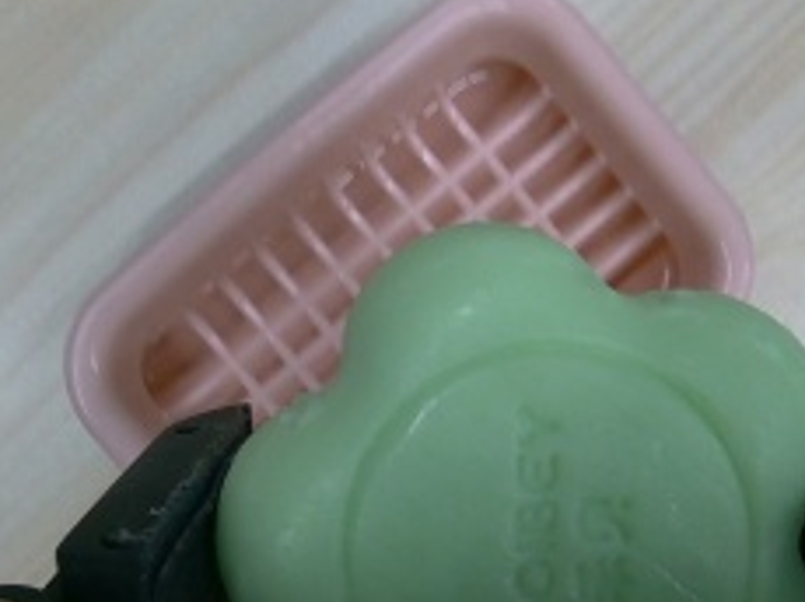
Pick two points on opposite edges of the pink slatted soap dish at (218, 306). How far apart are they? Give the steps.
Actual size ≈ 10.8 cm
Edge pixels: (120, 274), (667, 126)
Apparent size = √((667 - 120)² + (274 - 126)²) = 567 px
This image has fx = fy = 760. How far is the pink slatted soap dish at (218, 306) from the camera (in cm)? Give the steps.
Distance from the camera = focal length × actual size / apparent size = 760 × 10.8 / 567 = 14.5 cm
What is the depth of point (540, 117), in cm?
15.9
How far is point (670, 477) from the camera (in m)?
0.07
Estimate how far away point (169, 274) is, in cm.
14.6
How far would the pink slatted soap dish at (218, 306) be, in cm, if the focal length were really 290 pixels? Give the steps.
Distance from the camera = focal length × actual size / apparent size = 290 × 10.8 / 567 = 5.5 cm
